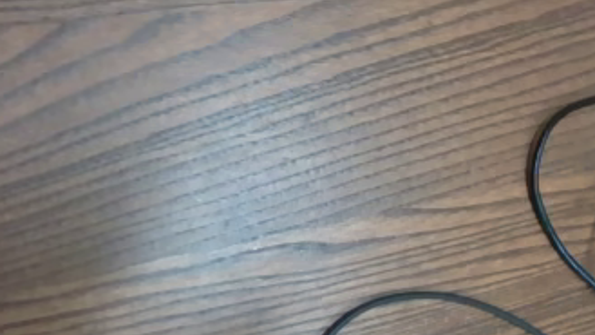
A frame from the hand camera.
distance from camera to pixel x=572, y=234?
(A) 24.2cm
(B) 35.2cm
B
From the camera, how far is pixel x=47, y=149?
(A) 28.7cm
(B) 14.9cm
A
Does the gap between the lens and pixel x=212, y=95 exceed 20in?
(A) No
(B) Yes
A
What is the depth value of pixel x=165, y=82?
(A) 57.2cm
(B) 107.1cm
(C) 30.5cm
C
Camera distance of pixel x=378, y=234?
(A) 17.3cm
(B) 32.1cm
B
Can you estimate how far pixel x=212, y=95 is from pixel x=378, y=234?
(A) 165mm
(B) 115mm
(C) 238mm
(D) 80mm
B
